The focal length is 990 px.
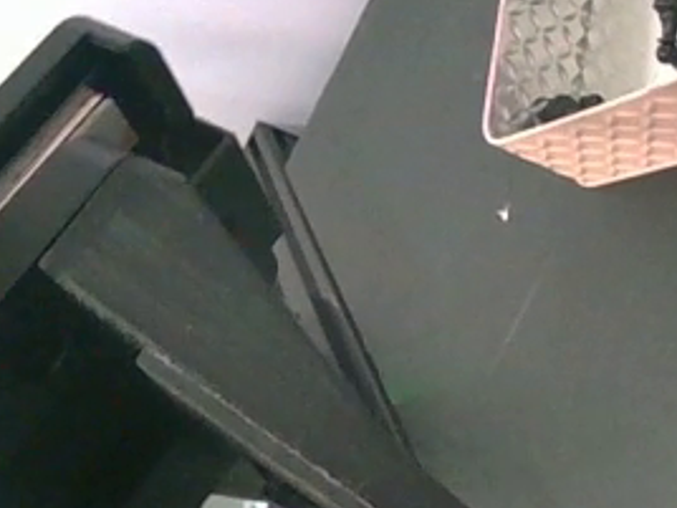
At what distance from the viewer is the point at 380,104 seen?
58.7cm

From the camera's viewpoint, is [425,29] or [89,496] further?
[425,29]

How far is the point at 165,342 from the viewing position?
11.9cm

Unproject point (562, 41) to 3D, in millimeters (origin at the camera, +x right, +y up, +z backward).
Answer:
(93, 88, -411)

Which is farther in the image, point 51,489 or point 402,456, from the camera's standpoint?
point 51,489

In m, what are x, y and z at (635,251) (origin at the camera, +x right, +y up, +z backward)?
(0.110, 0.001, -0.359)

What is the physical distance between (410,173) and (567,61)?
0.450 feet

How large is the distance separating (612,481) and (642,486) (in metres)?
0.015

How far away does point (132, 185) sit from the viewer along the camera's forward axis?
0.425 ft

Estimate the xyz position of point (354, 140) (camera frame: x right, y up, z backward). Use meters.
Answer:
(0.011, 0.067, -0.603)

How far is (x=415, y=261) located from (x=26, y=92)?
0.370 m

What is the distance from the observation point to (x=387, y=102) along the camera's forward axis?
57.8 cm

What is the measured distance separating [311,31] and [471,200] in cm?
29.9

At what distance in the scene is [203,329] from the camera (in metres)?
0.120

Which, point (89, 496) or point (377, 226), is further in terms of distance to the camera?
point (377, 226)

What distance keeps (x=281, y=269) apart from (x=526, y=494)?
0.294 metres

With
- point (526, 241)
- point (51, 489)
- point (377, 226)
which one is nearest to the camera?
point (51, 489)

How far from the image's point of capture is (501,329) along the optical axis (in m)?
0.420

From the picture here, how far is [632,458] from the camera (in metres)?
0.330

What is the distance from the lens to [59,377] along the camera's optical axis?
13.4 centimetres

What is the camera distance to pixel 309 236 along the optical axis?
0.617 meters

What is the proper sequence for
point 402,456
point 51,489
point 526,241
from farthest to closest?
point 526,241
point 51,489
point 402,456
